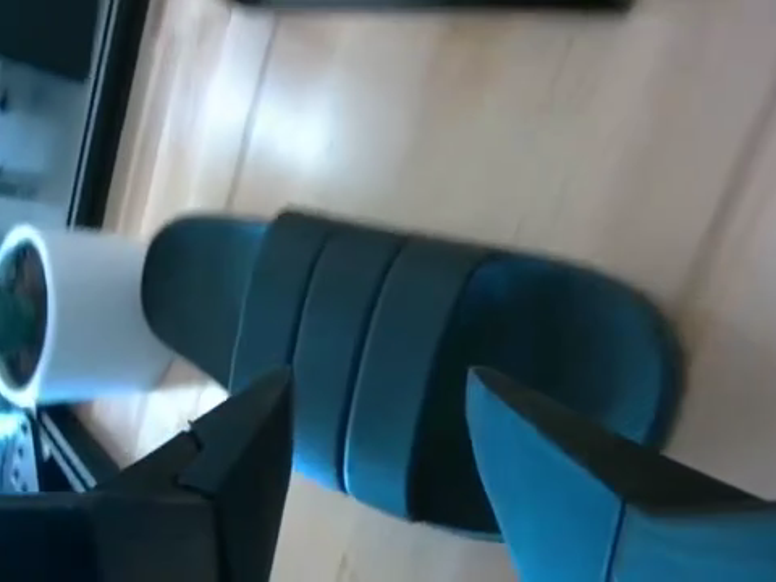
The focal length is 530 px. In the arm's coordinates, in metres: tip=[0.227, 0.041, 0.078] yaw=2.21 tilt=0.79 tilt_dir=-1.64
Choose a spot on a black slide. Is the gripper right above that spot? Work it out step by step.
Black slide: at (379, 307)
Going straight down, the gripper lands at: (514, 378)
Error right in the picture ≈ -0.021 m
Error up in the picture ≈ 0.021 m
Picture right, in the arm's axes = (cos(yaw), sin(yaw)) = (cos(2.21), sin(2.21)) = (-0.597, 0.803)
Picture up, in the arm's axes = (-sin(yaw), cos(yaw)) = (-0.803, -0.597)
Move = error right × picture right + error up × picture up = -0.021 × (-0.597, 0.803) + 0.021 × (-0.803, -0.597) = (-0.004, -0.029) m
Goal = tip + move = (0.227, 0.041) + (-0.004, -0.029) = (0.223, 0.012) m
Length of the move = √((-0.004)² + (-0.029)²) = 0.029 m
Lined up (within 0.02 m)? 0.029 ≥ 0.02, so no
